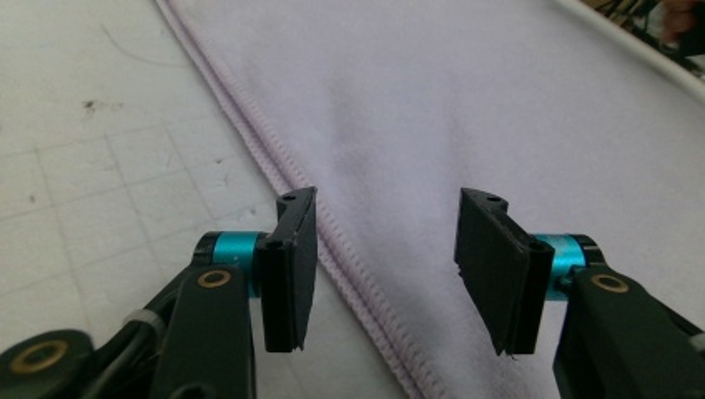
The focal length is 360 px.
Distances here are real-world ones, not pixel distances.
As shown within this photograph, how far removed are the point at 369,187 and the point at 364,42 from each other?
11.5 centimetres

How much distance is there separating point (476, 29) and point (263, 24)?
17.3 cm

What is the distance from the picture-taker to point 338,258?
12.4 cm

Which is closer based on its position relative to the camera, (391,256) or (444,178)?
(391,256)

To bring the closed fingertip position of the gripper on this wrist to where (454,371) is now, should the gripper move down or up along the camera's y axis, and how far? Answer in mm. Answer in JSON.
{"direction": "down", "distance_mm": 46}

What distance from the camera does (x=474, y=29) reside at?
0.926 ft

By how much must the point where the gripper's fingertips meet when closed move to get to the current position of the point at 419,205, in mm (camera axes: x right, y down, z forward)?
(17, -5, 31)

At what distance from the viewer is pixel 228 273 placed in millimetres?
68

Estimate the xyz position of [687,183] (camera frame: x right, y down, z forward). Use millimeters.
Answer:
(216, -10, 231)

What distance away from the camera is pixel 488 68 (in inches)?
9.72

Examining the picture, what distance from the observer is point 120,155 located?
12.5 centimetres

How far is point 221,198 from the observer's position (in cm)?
12.6

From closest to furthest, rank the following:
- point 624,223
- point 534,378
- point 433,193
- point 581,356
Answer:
1. point 581,356
2. point 534,378
3. point 433,193
4. point 624,223

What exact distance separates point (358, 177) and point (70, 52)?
0.129 m

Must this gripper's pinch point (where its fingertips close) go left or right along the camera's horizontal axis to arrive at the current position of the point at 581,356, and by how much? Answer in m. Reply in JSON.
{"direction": "right", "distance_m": 0.032}

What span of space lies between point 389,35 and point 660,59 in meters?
0.324

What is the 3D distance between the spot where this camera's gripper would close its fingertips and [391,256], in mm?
22

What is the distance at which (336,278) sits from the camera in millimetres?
120

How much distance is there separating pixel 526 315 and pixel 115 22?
0.203m

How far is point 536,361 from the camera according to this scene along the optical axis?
10.4 centimetres

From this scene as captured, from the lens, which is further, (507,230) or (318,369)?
(318,369)

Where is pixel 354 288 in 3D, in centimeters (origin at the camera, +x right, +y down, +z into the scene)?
(0.1, 2.9, 11.9)

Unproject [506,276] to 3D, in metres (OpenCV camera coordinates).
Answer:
(0.033, 0.016, 0.076)

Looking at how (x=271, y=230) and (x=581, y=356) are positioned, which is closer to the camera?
(x=581, y=356)

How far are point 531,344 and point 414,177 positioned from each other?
9.4 centimetres

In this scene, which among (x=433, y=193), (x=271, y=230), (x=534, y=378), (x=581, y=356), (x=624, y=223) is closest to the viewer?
(x=581, y=356)

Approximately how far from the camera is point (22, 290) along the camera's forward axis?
3.65 inches
